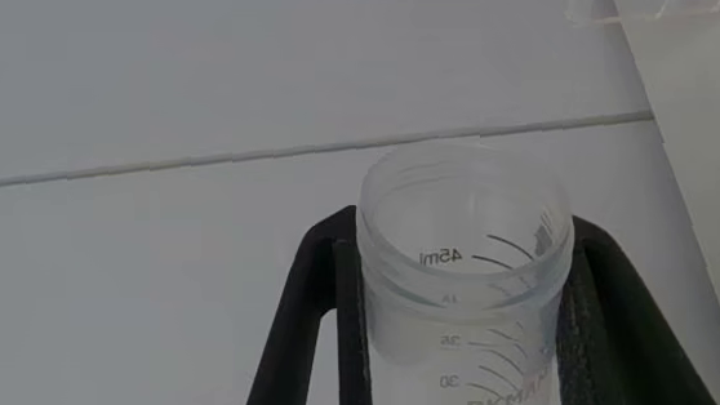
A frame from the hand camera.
The nearer to the camera, of pixel 247,339 and pixel 222,0, is pixel 247,339.
Looking at pixel 67,341 and pixel 484,54, what sits nearer the lens is pixel 67,341.
Pixel 706,259 appears at a camera distance of 41 cm.
Pixel 216,249 lies at roughly 40 cm from the camera.
Going straight from pixel 484,54 to pixel 706,259 covers 16 cm.
The picture puts pixel 626,10 at a depth of 34 cm.
The distance of pixel 216,249 from pixel 247,339 is about 5 cm.
The Euclidean distance from pixel 222,0 to pixel 67,341 measures 20 cm.
